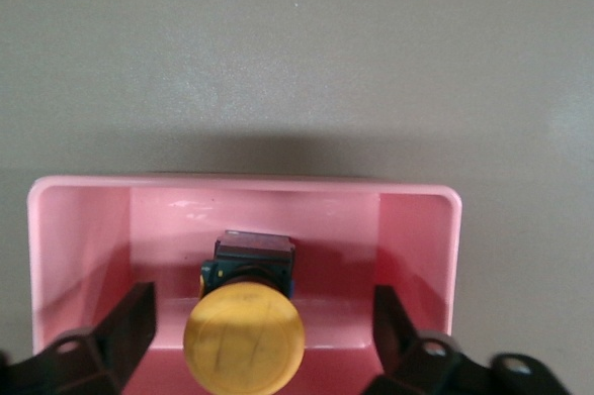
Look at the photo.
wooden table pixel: Not found.
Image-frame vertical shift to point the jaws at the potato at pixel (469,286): Can't see any potato.
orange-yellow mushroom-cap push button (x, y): (243,346)
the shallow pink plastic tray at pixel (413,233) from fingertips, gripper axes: 2.4 in to the right, 1.0 in up and 0.2 in forward.
